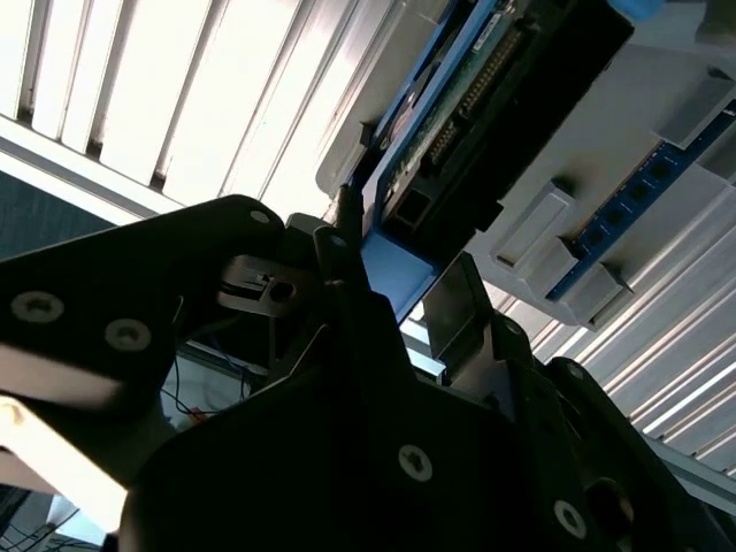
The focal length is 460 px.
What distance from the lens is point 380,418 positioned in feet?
0.220

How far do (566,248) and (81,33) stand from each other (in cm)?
29.0

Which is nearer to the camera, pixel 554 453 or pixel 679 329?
pixel 554 453

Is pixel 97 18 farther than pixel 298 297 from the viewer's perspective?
Yes

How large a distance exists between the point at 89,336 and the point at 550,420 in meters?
0.078

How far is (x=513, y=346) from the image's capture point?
4.36 inches

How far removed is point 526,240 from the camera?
0.892ft

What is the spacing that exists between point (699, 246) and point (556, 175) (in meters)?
0.113

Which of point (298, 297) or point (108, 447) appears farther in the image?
point (298, 297)

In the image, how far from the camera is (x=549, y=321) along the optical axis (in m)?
0.318

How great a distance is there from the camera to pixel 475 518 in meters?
0.064

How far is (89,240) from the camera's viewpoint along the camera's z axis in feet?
0.258

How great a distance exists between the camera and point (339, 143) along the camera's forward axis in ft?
0.828

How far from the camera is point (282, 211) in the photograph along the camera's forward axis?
0.932ft

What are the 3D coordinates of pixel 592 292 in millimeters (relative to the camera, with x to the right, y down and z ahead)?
(141, 12, 282)

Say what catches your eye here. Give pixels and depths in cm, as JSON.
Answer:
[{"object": "disk", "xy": [460, 109], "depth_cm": 10.5}]

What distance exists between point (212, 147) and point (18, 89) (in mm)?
107

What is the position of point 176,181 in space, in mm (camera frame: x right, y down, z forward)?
(-116, -56, 276)
